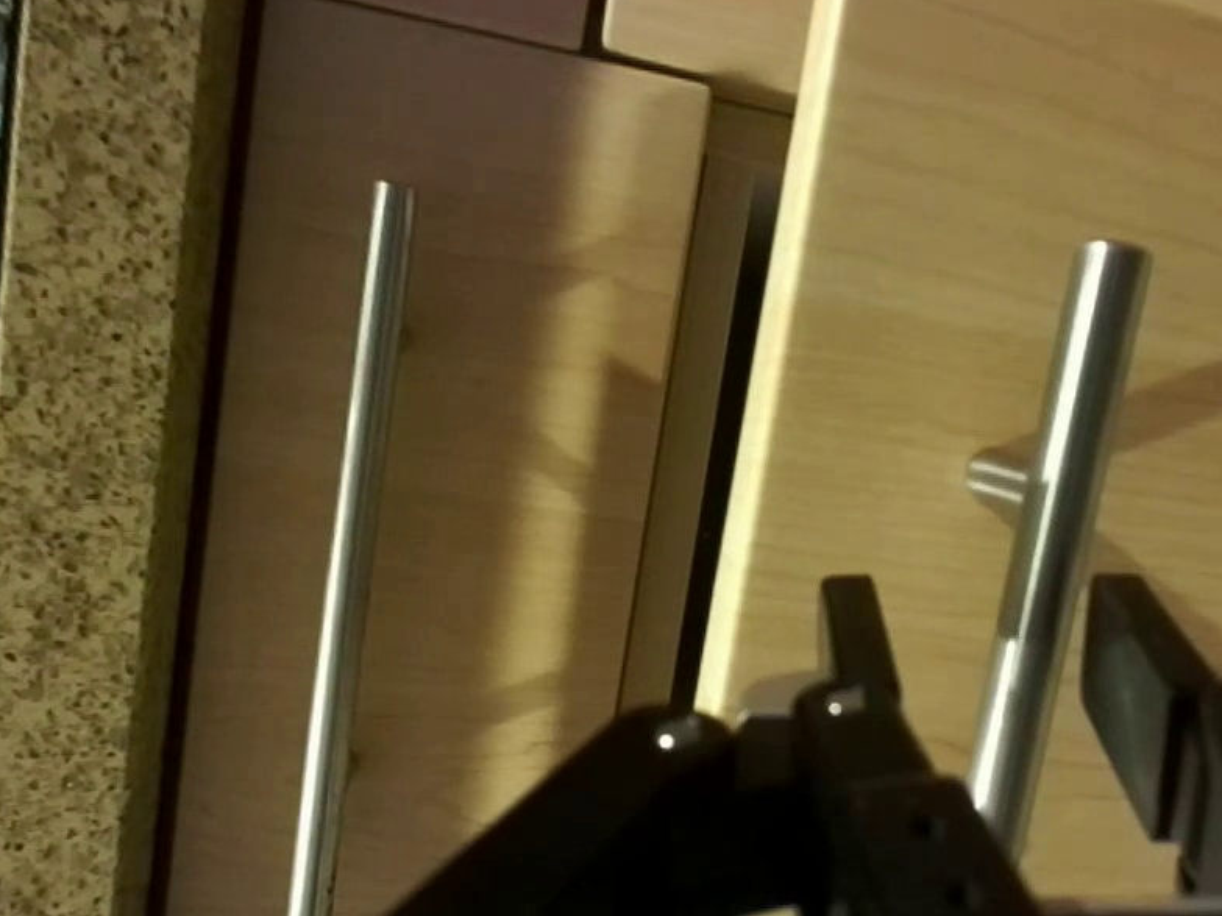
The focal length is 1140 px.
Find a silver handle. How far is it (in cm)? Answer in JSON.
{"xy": [1057, 500], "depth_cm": 18.4}
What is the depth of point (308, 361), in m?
0.319
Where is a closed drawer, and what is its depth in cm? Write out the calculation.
Location: (523, 434)
Edge pixels: (210, 505), (638, 554)
Size in pixels = √((638 − 210)² + (554 − 505)²) = 431 px
Physical size ≈ 12.1 cm
Depth = focal length × physical size / size in pixels = 1140 × 12.1 / 431 = 32.0 cm
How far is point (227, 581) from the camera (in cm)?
32.5
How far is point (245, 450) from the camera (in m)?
0.319
